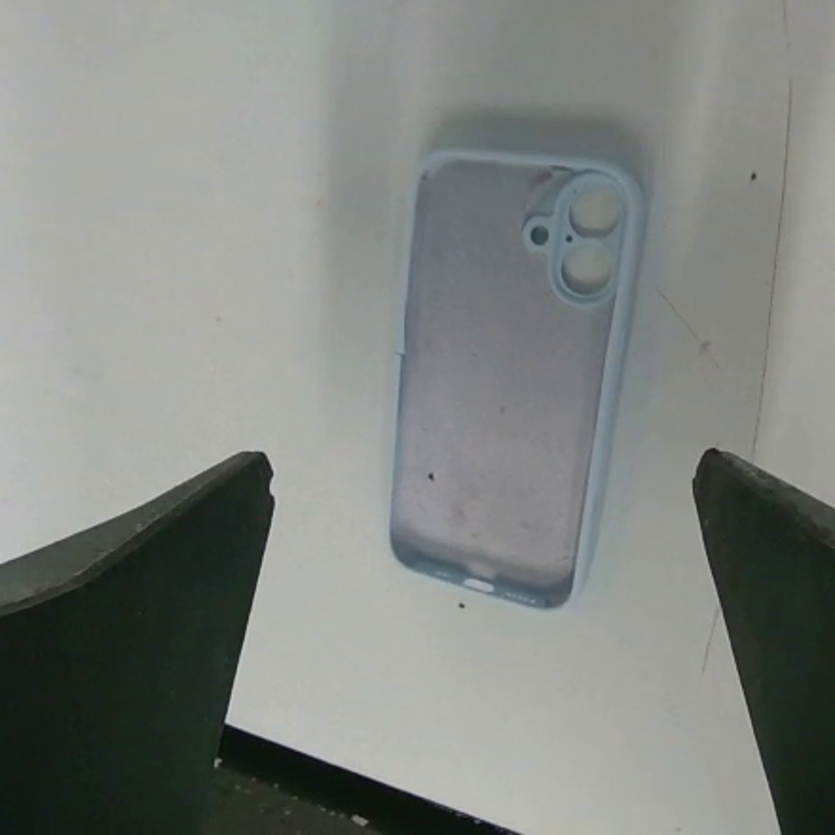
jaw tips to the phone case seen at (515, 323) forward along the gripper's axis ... 9.2 cm
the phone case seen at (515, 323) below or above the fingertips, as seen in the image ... above
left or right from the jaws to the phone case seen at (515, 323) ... right
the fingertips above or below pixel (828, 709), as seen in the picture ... above
